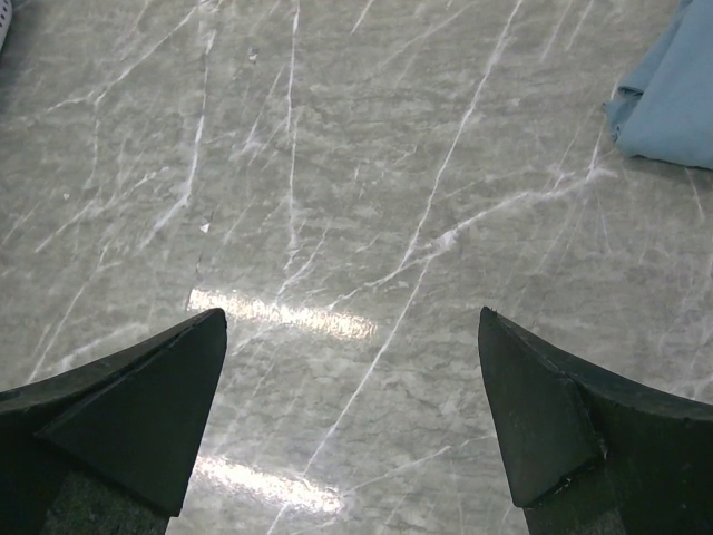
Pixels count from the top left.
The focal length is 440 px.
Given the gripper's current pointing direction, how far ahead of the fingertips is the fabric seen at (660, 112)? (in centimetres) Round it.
22 cm.

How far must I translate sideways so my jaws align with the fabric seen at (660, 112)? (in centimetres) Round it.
That's 23 cm to the right.

